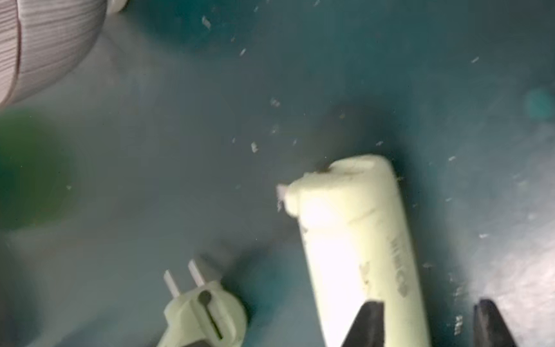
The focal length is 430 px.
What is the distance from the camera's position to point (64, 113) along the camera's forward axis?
337 millimetres

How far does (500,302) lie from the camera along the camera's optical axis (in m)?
0.154

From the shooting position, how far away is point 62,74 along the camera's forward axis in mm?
226

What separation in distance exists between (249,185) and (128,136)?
0.319 feet

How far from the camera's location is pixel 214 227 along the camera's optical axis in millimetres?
264

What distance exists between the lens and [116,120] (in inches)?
11.69

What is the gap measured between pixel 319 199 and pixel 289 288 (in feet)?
0.322

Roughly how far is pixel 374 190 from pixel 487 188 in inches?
1.57

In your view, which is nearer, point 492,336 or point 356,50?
point 492,336

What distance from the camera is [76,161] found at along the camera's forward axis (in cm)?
34.9

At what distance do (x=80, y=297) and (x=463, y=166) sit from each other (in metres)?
0.345

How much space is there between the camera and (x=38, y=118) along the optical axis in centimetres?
36.4

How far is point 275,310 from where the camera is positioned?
0.823 feet

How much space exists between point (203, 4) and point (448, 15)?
0.122 m

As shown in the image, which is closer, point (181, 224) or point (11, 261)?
point (181, 224)

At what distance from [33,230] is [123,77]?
20.5 cm

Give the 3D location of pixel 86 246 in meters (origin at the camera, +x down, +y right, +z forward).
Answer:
(0.042, -0.124, 0.378)

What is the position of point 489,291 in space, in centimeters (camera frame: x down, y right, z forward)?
(4.2, 7.8, 15.6)

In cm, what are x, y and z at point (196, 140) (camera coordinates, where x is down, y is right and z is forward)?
(-1.8, -3.9, 25.0)

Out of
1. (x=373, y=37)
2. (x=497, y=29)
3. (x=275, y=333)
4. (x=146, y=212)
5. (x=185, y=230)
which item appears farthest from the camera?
(x=146, y=212)

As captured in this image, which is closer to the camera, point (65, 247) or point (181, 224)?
point (181, 224)

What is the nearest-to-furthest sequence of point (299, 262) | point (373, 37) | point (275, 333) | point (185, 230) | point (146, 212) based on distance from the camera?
point (373, 37), point (299, 262), point (275, 333), point (185, 230), point (146, 212)

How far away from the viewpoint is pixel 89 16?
0.208 metres
